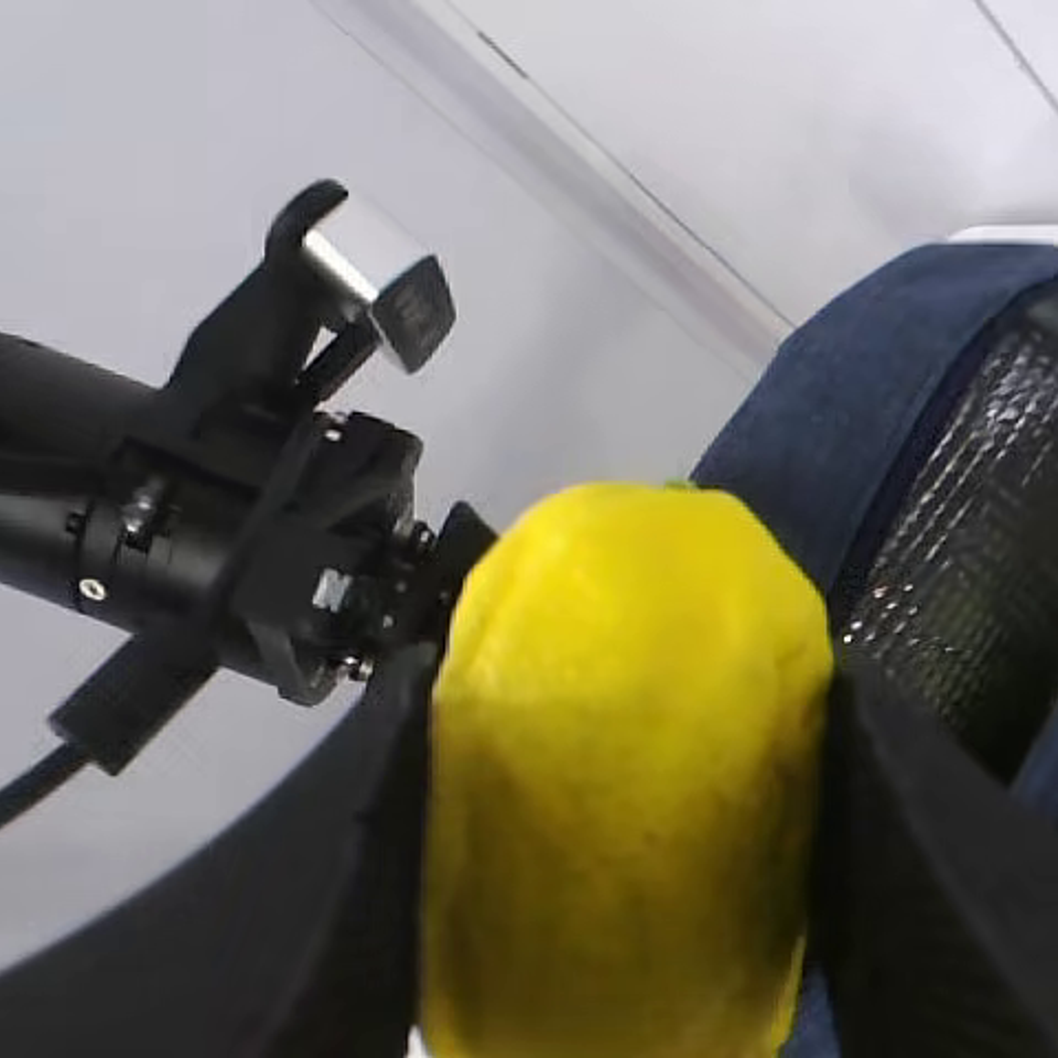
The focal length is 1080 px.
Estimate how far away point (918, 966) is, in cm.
7.7
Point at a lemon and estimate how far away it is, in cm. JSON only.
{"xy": [633, 682], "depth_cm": 9.4}
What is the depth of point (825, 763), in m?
0.103
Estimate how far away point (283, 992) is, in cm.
6.1
